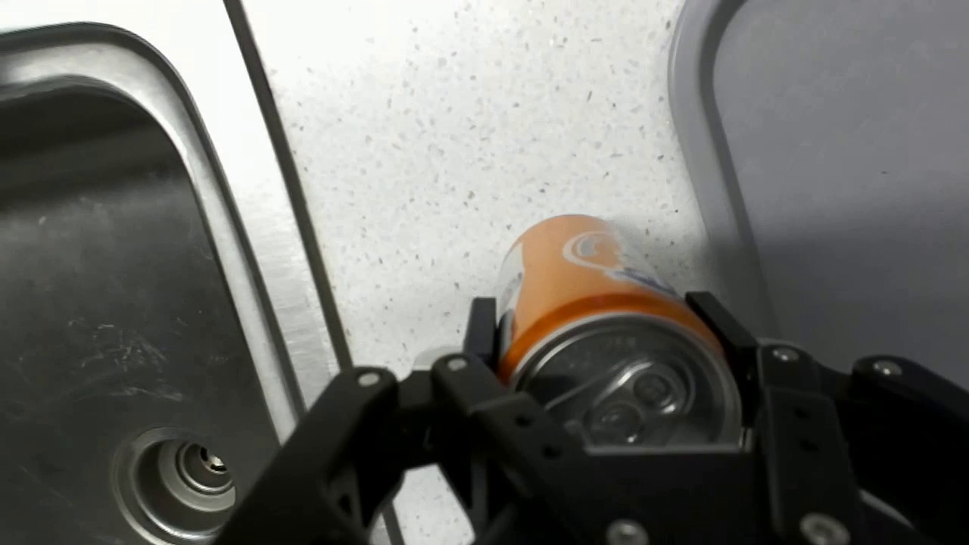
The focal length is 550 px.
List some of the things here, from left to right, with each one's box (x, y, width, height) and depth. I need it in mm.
- stainless steel sink: [0, 0, 336, 545], 415 mm
- gray plastic tray: [669, 0, 300, 388], 224 mm

